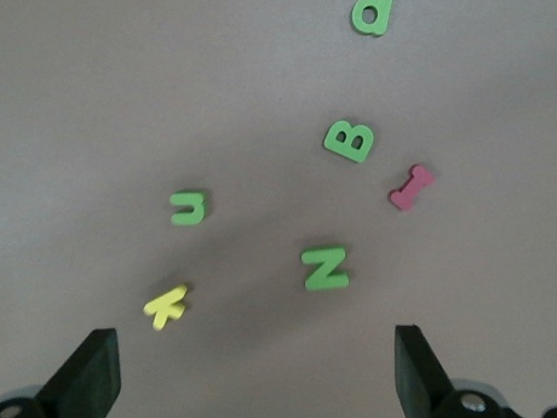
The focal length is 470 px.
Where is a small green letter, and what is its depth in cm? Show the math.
Position in the image: (351, 142)
Edge pixels: (328, 129), (370, 148)
Span in the image = sqrt((370 - 328)**2 + (148 - 129)**2) = 46 px
True span ~ 3.2 cm
Distance from the camera = focal length * true span / span in the image = 470 * 3.2 / 46 = 32.7 cm
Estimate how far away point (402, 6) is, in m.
0.314
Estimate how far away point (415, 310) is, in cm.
35.0
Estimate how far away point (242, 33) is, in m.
0.321
